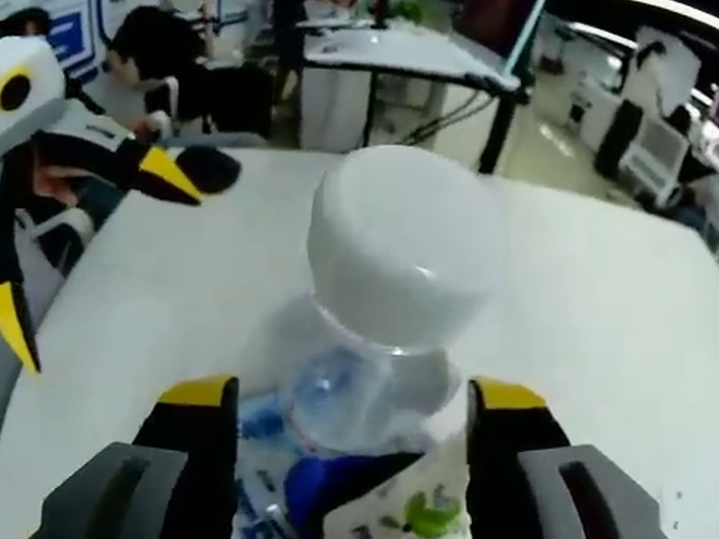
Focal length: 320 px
Given the spot at (483, 75) and the spot at (186, 343), the farther one from the lens is the spot at (483, 75).
The camera is separated from the spot at (321, 424) by 7.0 inches.
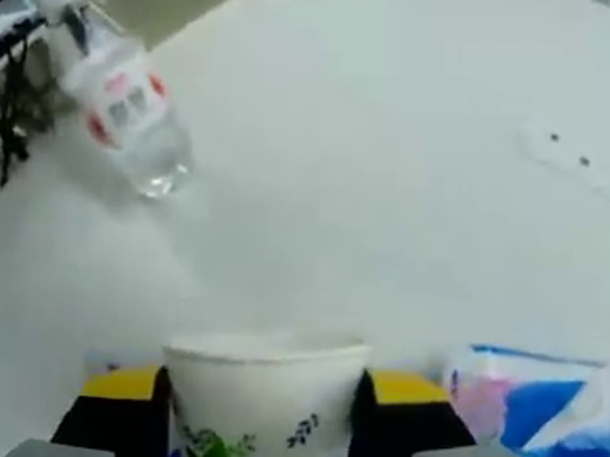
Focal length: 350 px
Given the spot at (469, 375) and the spot at (388, 267), the farther one from the lens is the spot at (388, 267).
The camera is separated from the spot at (518, 164) by 9.0 inches.
